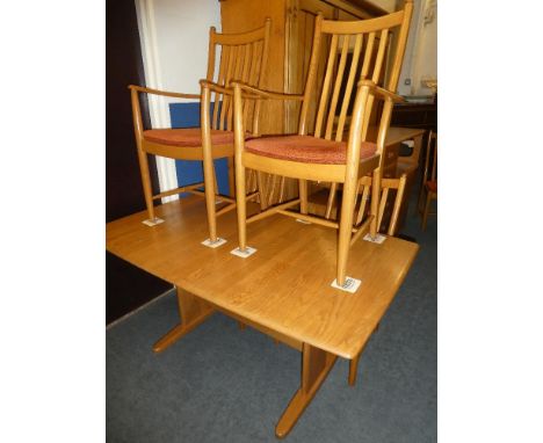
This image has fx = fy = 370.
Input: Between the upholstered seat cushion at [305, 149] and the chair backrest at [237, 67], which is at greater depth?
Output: chair backrest
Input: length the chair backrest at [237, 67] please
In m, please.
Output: 0.58
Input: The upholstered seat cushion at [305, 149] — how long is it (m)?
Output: 0.45
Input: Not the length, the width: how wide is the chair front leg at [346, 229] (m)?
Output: 0.04
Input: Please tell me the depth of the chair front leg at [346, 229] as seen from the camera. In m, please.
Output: 1.18
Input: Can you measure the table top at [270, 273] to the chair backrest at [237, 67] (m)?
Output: 1.07
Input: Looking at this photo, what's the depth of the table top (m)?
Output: 1.33
